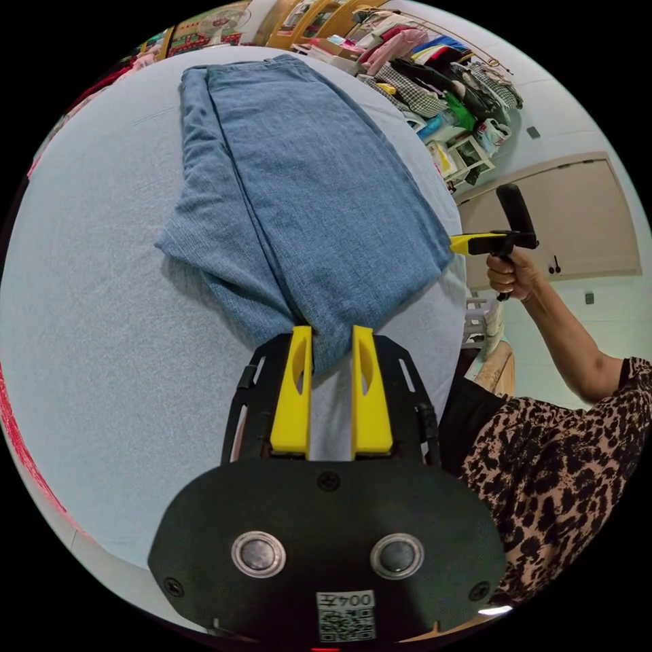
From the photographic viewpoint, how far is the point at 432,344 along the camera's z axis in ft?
0.855

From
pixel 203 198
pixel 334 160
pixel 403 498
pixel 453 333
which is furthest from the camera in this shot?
pixel 453 333

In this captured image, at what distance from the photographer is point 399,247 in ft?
0.690

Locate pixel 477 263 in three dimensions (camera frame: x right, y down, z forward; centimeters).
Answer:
(145.6, -67.7, 148.0)

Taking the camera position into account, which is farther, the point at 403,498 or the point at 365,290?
the point at 365,290

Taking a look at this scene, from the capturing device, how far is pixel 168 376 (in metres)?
0.128

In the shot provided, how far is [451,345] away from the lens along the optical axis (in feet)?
0.939

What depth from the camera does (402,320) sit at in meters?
0.233

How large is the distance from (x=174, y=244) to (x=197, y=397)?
12.8 centimetres

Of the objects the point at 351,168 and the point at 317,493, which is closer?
the point at 317,493

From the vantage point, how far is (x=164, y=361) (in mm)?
127

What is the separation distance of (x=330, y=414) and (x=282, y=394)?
133 mm

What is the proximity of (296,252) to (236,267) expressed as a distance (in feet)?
0.168

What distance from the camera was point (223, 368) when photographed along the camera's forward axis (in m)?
0.150

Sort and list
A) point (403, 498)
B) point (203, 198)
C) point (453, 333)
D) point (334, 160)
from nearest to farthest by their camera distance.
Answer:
1. point (403, 498)
2. point (203, 198)
3. point (334, 160)
4. point (453, 333)

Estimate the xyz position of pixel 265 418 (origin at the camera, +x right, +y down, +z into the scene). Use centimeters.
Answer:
(-2.5, 3.4, 7.0)

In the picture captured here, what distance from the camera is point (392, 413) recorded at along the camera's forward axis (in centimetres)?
7.2

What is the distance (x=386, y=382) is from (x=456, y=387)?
369mm

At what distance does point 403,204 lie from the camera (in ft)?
0.741

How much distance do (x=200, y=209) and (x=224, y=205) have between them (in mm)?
21

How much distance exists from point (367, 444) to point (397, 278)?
0.593 ft

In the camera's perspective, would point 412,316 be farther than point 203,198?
Yes

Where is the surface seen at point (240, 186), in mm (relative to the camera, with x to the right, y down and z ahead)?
(-83, -137, 137)
